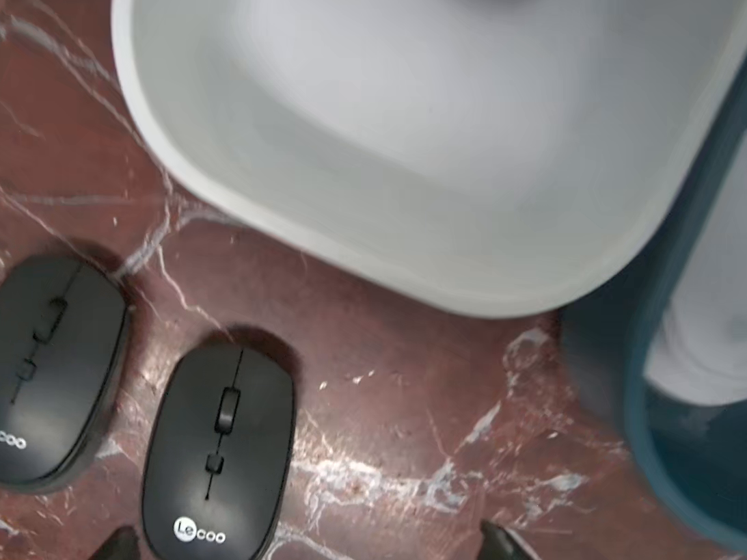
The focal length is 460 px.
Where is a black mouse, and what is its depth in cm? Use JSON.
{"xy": [223, 428], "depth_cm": 18.4}
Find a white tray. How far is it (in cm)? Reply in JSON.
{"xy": [451, 129], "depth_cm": 19.0}
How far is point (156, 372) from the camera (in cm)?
20.7
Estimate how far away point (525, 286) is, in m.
0.13
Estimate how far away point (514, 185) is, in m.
0.19
